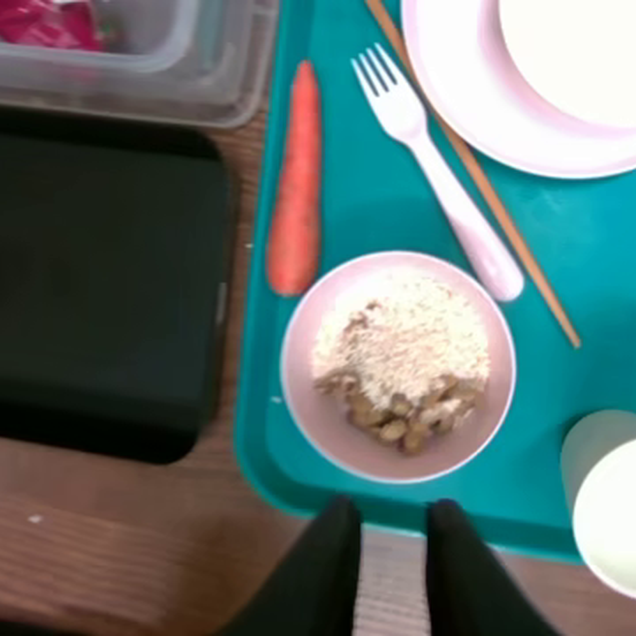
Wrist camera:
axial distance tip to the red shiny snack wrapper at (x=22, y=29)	27 centimetres
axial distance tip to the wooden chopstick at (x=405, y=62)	28 centimetres
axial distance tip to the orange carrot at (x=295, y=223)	23 centimetres
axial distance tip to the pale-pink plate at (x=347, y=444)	18 centimetres
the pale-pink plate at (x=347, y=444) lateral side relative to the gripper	Left
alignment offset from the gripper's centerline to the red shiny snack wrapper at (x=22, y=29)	20 centimetres to the left, then 8 centimetres up
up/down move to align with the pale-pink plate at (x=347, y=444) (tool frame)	13 centimetres down
